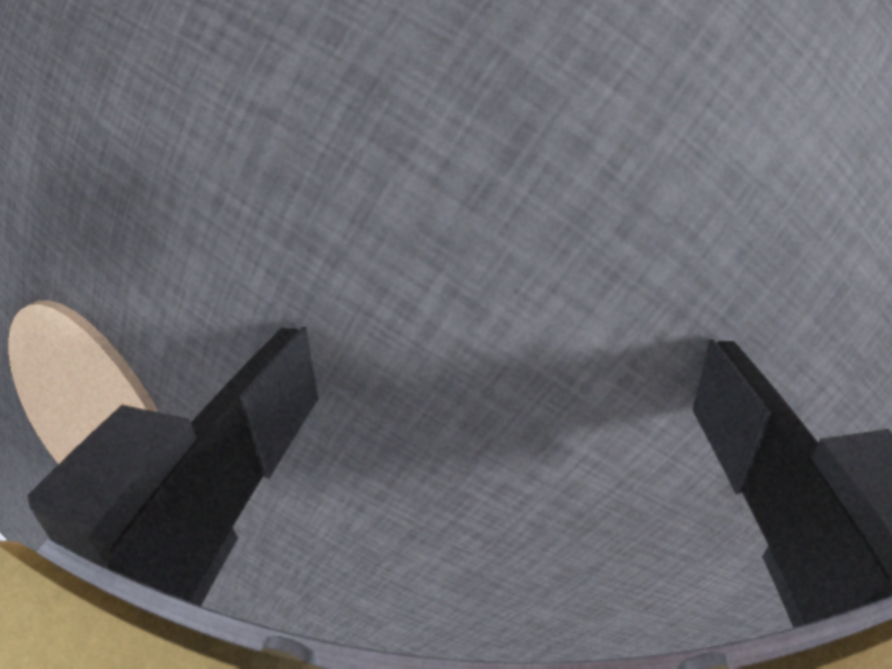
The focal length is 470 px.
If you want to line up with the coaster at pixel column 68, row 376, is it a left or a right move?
left

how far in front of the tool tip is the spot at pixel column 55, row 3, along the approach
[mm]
approximately 6mm

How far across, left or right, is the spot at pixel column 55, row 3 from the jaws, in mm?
left 127mm

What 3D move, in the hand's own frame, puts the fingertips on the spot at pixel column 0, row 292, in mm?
left 188mm / up 13mm / forward 6mm

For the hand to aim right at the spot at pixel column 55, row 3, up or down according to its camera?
up

